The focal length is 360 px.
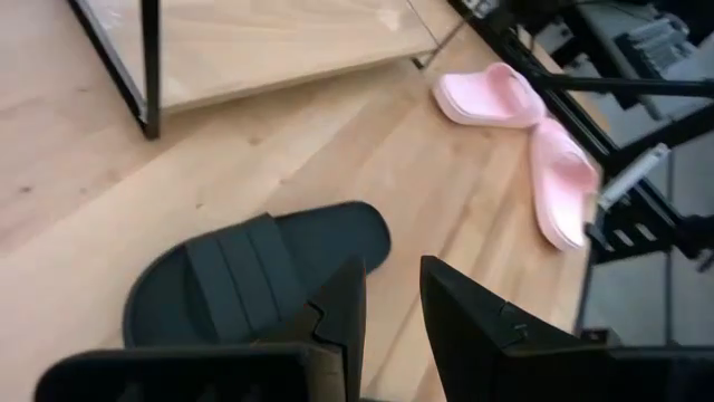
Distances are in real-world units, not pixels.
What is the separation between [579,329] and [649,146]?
420 mm

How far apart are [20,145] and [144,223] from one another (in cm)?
10.5

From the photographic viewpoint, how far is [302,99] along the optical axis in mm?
422

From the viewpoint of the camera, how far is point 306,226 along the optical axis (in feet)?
1.087

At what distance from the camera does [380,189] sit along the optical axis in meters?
0.426

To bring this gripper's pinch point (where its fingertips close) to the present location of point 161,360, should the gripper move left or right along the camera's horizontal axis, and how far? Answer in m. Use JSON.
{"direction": "left", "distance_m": 0.029}

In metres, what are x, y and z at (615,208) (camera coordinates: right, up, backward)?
(0.559, -0.008, -0.783)

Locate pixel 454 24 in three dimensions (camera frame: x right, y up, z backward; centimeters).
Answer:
(17.4, 33.0, -65.7)

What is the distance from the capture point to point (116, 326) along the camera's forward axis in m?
0.258

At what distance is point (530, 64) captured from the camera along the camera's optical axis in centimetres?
70.3

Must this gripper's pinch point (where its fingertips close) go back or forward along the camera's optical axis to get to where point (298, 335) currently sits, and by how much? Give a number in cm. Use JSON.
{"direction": "back", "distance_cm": 4.9}

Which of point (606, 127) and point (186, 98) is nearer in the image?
point (186, 98)

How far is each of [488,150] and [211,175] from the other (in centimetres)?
41.0

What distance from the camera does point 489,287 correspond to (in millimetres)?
450

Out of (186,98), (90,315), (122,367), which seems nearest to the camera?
(122,367)

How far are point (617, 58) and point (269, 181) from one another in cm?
93.3

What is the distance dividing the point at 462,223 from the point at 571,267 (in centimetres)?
21.9

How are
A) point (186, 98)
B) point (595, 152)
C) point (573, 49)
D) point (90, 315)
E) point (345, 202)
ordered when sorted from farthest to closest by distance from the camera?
point (573, 49)
point (595, 152)
point (345, 202)
point (186, 98)
point (90, 315)

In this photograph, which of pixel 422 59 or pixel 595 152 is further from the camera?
pixel 595 152

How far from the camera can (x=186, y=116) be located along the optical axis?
1.131 ft

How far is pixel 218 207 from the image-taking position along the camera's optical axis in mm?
326

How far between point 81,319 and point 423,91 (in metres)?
0.480

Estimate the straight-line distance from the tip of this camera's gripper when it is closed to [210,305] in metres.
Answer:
0.188

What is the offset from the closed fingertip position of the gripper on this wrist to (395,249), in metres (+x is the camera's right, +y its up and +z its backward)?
(0.030, -0.031, -0.293)

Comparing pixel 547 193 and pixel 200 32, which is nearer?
pixel 200 32

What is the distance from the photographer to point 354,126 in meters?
0.443

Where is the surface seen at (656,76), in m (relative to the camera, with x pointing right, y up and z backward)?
(0.699, 0.301, -0.841)
